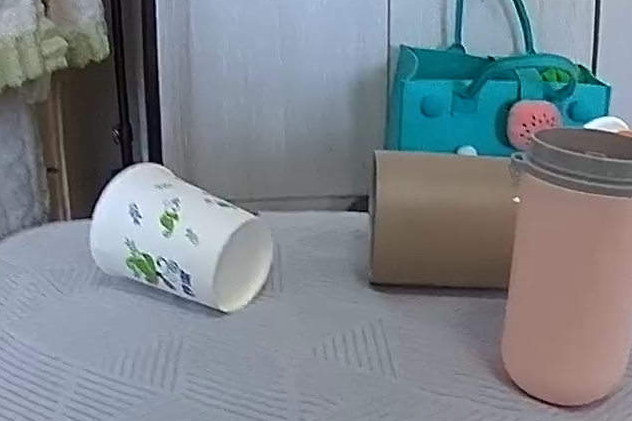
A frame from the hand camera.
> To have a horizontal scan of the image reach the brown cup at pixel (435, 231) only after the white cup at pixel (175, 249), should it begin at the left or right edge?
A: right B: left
B
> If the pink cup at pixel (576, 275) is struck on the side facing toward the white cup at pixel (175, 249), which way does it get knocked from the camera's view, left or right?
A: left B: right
B
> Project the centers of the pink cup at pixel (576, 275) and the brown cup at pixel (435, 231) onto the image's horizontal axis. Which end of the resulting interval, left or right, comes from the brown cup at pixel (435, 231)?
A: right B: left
B
